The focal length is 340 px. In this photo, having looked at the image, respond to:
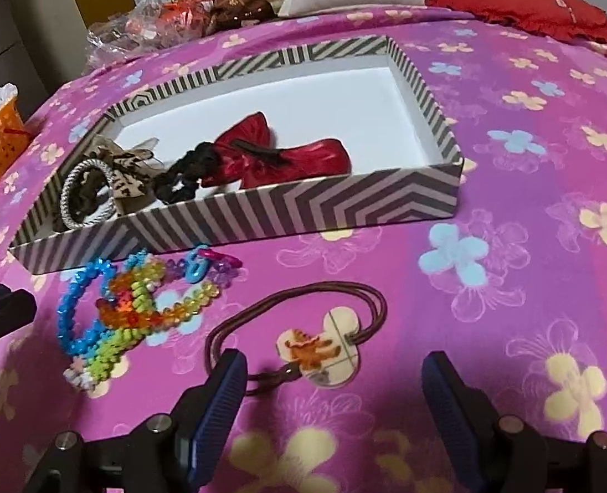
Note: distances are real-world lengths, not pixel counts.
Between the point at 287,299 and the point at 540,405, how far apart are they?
0.122 metres

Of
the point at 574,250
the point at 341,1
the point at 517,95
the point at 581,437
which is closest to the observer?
the point at 581,437

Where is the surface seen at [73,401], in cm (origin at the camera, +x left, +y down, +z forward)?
(13.1, 8.3, 14.3)

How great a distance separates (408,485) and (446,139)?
16.0cm

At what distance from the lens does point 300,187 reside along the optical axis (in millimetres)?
152

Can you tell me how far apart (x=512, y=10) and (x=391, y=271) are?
22.94 inches

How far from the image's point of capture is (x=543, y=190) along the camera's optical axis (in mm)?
167

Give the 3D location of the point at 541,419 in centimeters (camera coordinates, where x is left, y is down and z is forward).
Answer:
(-9.1, 6.6, 9.4)

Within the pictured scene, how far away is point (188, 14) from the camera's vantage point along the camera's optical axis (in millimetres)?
756

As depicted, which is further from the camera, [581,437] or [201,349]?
[201,349]

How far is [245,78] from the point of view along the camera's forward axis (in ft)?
1.057

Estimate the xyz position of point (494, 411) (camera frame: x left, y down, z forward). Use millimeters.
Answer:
(-49, 42, 69)

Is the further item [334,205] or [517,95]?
[517,95]

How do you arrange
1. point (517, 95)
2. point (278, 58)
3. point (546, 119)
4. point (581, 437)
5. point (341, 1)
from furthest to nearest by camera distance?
point (341, 1), point (278, 58), point (517, 95), point (546, 119), point (581, 437)

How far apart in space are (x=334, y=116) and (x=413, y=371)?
0.202 m

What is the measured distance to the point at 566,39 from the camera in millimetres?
343

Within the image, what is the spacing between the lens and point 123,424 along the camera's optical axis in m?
0.131

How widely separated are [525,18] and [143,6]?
1044 millimetres

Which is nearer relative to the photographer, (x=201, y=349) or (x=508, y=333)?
(x=508, y=333)

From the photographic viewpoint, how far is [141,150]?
234 millimetres

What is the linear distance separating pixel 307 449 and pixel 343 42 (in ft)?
1.088

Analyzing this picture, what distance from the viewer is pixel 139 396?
0.139 meters

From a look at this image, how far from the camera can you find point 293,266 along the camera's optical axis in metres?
0.170
